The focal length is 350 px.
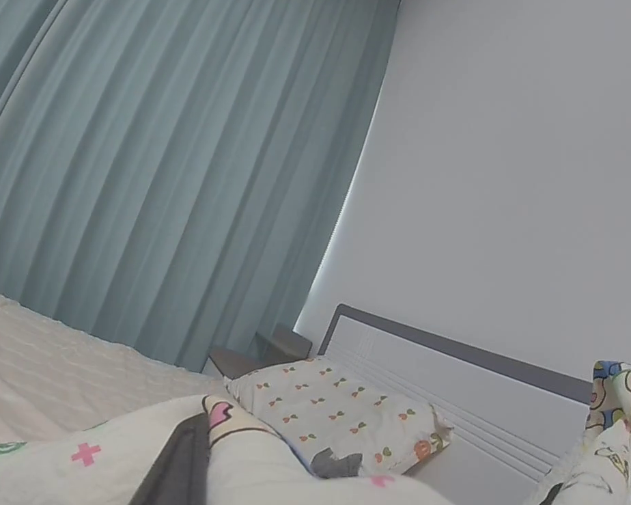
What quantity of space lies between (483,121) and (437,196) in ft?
1.031

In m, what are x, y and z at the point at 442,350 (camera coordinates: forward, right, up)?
(1.004, 0.363, -0.270)

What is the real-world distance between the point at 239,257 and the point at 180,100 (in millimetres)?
787

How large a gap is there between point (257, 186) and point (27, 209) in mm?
1063

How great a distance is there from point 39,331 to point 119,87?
3.622 ft

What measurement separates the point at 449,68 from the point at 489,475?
4.962ft

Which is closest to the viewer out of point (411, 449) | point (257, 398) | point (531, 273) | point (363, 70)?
point (411, 449)

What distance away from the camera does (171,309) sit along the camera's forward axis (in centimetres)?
149.4

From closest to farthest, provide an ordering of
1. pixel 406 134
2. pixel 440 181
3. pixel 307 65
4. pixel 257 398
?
1. pixel 257 398
2. pixel 440 181
3. pixel 406 134
4. pixel 307 65

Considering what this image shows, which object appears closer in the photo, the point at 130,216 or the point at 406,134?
the point at 130,216

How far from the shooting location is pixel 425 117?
1.537 meters

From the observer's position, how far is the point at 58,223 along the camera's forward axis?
1.214m

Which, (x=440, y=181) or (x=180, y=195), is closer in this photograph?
(x=440, y=181)

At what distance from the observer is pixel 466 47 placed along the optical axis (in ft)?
4.670

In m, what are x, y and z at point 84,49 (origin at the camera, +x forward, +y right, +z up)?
(1.202, -0.977, 0.926)

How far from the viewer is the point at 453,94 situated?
1412mm

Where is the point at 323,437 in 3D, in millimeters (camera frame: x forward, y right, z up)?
(859, 38, -464)

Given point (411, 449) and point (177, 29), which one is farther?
point (177, 29)

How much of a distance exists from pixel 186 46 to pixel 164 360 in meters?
1.497

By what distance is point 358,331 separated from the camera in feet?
4.431

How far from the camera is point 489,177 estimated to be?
1125 millimetres

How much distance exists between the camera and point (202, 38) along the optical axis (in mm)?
1474

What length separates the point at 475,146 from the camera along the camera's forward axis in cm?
122.4
